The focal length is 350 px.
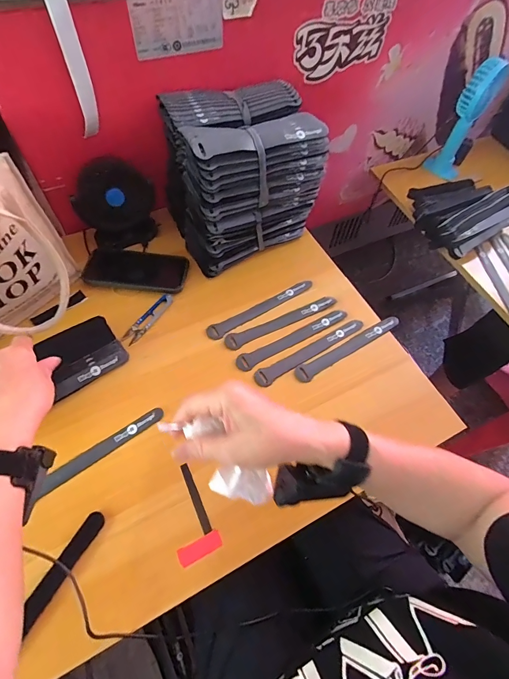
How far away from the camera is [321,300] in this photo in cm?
59.0

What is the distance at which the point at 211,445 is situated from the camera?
0.975 ft

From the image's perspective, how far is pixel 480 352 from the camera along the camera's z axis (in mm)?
1128

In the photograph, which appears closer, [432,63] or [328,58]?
[328,58]

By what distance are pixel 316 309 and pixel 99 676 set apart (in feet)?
2.953

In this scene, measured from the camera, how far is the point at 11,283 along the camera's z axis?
46.1cm

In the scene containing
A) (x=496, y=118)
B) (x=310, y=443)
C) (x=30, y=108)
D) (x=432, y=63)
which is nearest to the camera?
(x=310, y=443)

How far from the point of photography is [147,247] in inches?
24.87

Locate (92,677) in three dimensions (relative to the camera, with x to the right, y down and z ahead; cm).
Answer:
(-34.4, 71.7, 75.0)

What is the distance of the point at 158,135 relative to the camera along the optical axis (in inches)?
23.99

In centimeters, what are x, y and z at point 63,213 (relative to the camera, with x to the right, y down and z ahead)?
(-33.2, -21.9, 61.5)

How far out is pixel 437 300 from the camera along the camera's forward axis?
1.305 metres

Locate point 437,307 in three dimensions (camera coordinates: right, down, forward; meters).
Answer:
(0.677, -0.118, 1.305)

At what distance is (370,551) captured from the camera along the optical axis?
1.444 feet

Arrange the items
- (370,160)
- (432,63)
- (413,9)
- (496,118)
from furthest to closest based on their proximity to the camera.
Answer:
1. (496,118)
2. (370,160)
3. (432,63)
4. (413,9)

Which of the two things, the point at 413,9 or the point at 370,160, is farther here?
the point at 370,160

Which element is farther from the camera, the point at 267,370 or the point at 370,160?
the point at 370,160

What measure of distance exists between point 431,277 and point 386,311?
0.740 ft

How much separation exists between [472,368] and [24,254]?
1230 mm

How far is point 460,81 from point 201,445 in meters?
0.941

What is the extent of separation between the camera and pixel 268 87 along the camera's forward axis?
21.17 inches

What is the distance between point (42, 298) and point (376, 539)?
586 millimetres

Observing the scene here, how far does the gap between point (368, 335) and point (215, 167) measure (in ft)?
1.093
